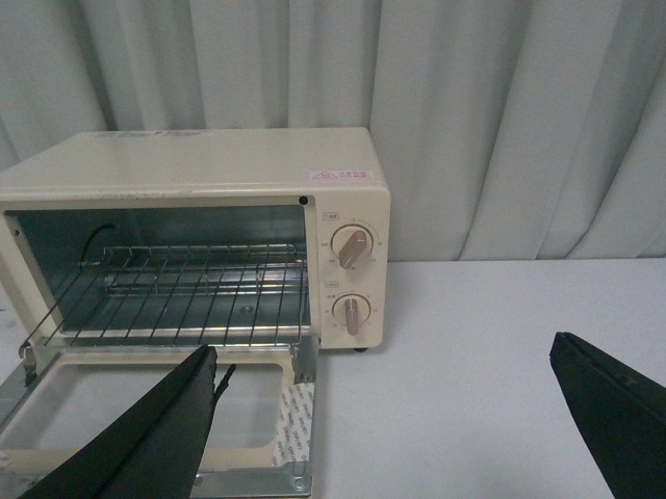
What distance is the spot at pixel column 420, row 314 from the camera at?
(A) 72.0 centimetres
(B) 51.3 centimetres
B
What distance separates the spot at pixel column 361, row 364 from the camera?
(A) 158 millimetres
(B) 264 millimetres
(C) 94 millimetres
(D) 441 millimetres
D
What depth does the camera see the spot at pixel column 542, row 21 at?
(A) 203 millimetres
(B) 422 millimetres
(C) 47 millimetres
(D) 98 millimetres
B
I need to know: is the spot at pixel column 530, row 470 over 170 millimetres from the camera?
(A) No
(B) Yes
B
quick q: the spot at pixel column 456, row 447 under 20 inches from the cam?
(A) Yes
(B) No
A
